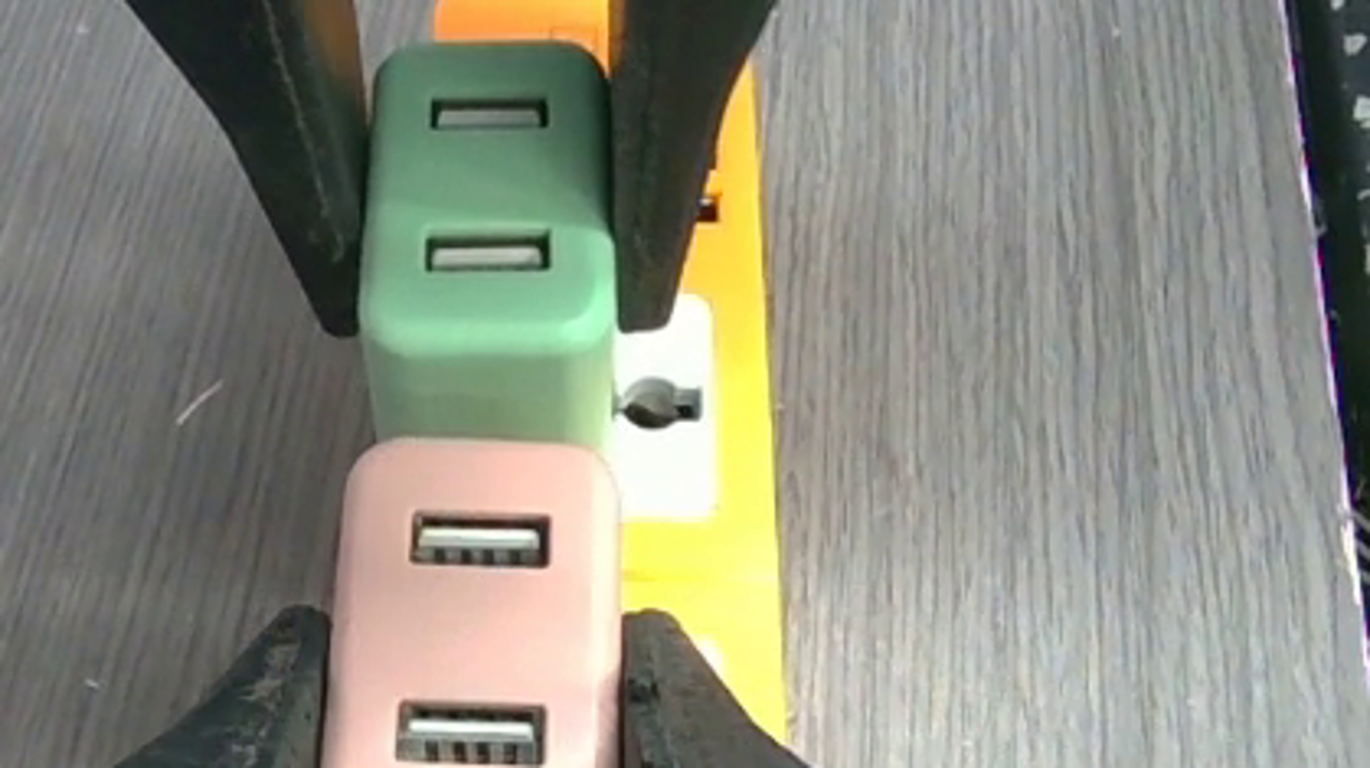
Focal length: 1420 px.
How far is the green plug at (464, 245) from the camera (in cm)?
13.7
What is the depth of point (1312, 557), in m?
0.207
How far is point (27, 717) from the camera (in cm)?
19.9
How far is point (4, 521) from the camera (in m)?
0.213
